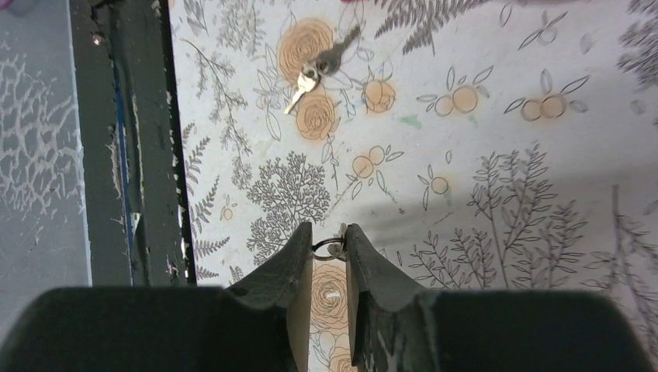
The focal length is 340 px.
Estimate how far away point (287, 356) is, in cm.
6.1
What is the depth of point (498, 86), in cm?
15.4
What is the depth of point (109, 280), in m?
0.28
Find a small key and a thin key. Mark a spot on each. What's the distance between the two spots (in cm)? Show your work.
Small key: at (309, 77), depth ≈ 19.8 cm
Thin key: at (327, 60), depth ≈ 19.4 cm
Difference across the image ≈ 1.4 cm
Depth difference = 19.8 - 19.4 = 0.4 cm
Distance = √(difference across the image² + depth difference²) = √(1.4² + 0.4²) = 1.5 cm
